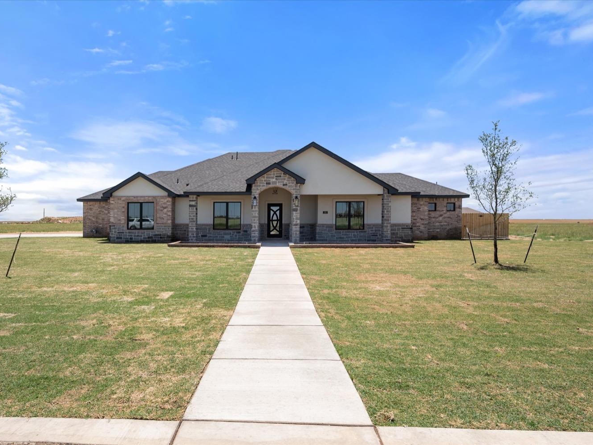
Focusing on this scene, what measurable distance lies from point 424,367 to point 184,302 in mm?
5216

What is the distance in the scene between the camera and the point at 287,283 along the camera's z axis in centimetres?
940

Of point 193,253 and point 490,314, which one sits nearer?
point 490,314

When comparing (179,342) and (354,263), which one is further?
(354,263)

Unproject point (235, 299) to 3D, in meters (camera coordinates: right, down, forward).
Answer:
(-1.45, 1.83, 7.67)

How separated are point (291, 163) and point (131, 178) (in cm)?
1086

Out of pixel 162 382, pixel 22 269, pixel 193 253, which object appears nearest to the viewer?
pixel 162 382

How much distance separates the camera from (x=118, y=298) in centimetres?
772

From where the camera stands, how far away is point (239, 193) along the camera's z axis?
2019 cm

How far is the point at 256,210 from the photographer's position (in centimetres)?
1961

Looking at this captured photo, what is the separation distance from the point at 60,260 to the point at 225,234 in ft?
30.6

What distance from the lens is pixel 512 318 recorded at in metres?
6.52

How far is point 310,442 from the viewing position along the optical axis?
2.94 m

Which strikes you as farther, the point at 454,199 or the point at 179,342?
the point at 454,199

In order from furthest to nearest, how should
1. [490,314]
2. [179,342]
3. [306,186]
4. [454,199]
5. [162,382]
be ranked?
1. [454,199]
2. [306,186]
3. [490,314]
4. [179,342]
5. [162,382]

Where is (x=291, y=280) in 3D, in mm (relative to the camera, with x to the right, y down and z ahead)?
(-146, 1770, 9843)

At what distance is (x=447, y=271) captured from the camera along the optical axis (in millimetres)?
11735

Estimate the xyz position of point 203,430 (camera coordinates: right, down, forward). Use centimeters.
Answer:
(-89, 199, 307)

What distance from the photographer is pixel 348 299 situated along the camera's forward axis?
7.79m

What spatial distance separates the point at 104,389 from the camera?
3.76 meters

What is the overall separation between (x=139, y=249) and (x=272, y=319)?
14.3m

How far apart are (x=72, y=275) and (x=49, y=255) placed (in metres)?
6.56

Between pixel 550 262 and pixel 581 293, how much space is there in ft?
20.5
